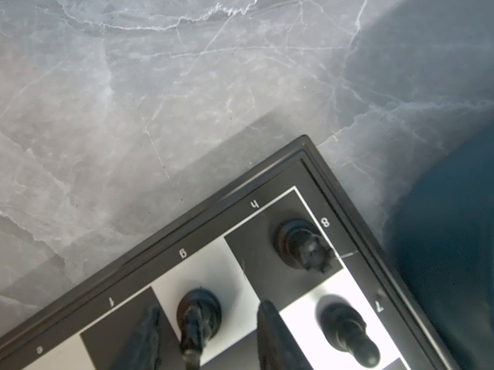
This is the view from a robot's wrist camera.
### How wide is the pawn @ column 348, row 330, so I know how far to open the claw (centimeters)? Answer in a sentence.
The width of the pawn @ column 348, row 330 is 1.4 cm.

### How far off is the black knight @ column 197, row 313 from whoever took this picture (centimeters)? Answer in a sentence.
Along the camera's viewing axis, the black knight @ column 197, row 313 is 10.3 cm out.

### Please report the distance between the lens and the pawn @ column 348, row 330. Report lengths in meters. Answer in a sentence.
The camera is separated from the pawn @ column 348, row 330 by 0.096 m.

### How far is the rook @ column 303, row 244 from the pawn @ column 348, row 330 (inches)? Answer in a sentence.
The segment joining the rook @ column 303, row 244 and the pawn @ column 348, row 330 has a length of 1.5 in.

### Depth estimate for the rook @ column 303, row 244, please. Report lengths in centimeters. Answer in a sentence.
The rook @ column 303, row 244 appears at a camera distance of 8.6 cm.

